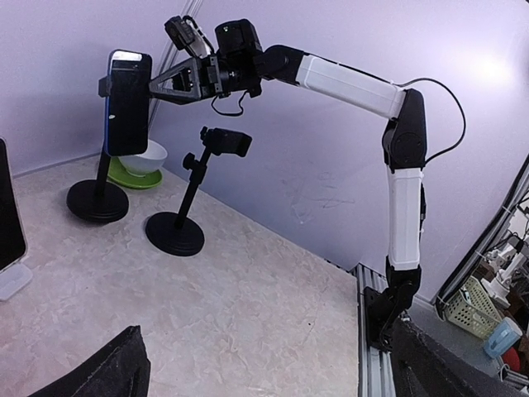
Ignoring sideways offset, the dark phone @ <11, 236> is ahead of the fingertips along the gripper's pointing direction by 146 mm.
The dark phone @ <11, 236> is positioned to the gripper's left.
